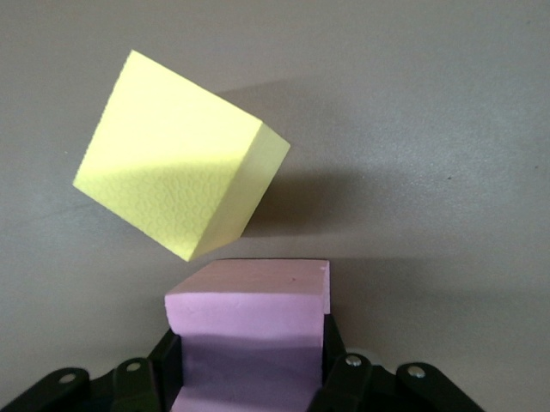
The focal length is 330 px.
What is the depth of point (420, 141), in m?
0.164
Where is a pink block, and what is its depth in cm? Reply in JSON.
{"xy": [247, 317], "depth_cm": 12.8}
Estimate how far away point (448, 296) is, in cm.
16.6
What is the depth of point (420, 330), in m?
0.170
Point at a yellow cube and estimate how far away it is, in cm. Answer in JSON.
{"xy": [180, 162], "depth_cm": 12.7}
